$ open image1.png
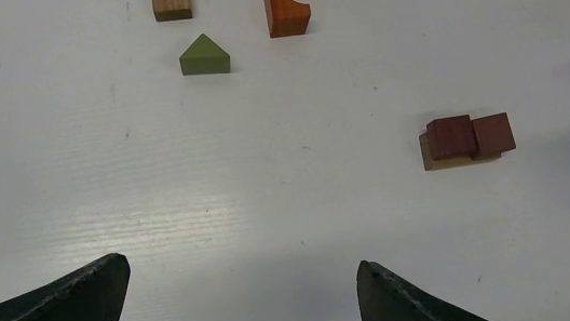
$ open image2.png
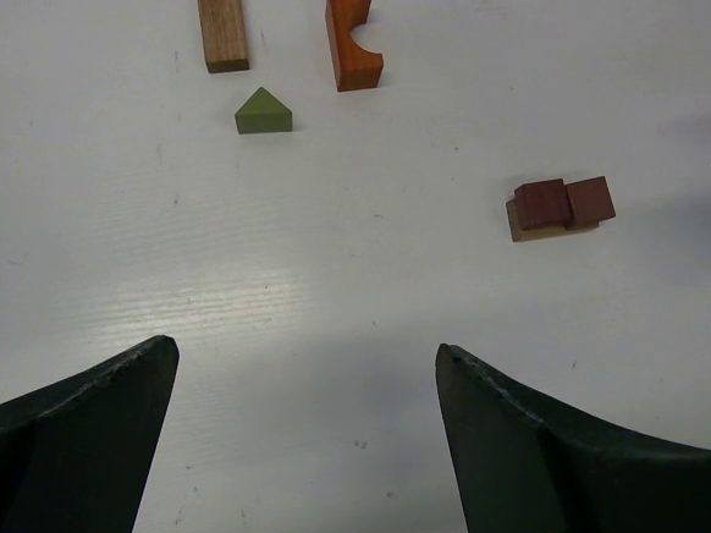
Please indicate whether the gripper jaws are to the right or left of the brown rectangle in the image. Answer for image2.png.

Right

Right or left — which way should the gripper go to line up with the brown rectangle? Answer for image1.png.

Left

